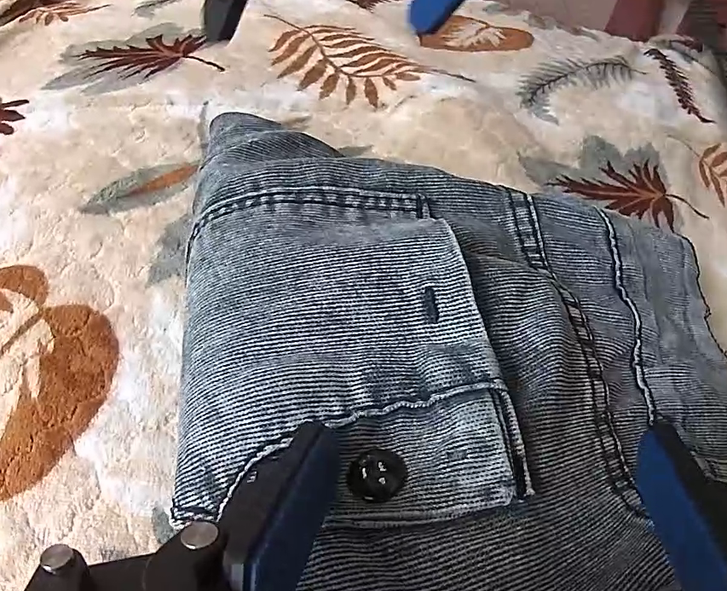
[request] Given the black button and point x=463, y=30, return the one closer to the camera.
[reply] the black button
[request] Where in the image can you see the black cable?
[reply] I don't see any black cable in this image.
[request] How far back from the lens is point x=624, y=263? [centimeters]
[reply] 20.3 centimetres
